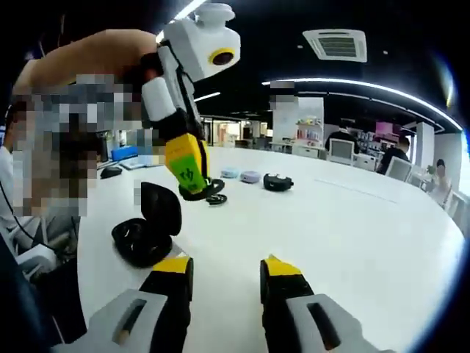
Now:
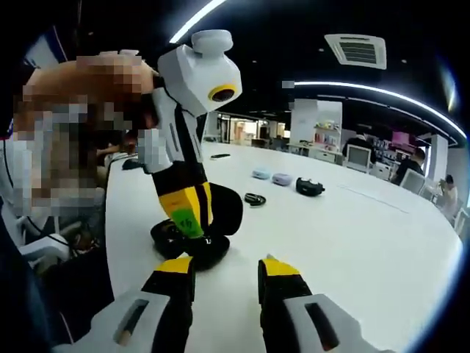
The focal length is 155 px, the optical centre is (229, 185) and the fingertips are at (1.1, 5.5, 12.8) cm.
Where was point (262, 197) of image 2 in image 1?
[223, 195]
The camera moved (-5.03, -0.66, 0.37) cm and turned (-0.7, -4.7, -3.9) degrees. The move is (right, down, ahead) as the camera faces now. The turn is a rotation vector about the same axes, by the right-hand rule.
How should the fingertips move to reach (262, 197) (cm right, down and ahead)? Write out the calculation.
Same point in image 1: (223, 195)
Lens distortion: small
Corrected for the turn = (223, 195) rotated by (0.7, 4.7, 3.9) degrees = (235, 193)
Shift in x = 235 - 262 = -27 px
Pixels from centre = 235 - 229 = 6 px
Depth = (focal length * move right - pixels from centre * move ahead) / shift = (155 * (-5.03) - 6 * 0.37) / (-27) = (-779.65 - 2.22) / (-27) = -781.87 / (-27) = 29.0 cm
Right of the camera = (x - centre x) * depth / focal length = (262 - 229) * 29.0 / 155 = 6.2 cm
Down from the camera = (y - centre y) * depth / focal length = (197 - 185) * 29.0 / 155 = 2.2 cm
From the fingertips = (right, down, depth) - fingertips = (6.2, 2.2, 29.0) - (1.1, 5.5, 12.8) = (5.1, -3.3, 16.2) cm
Between the fingers? no
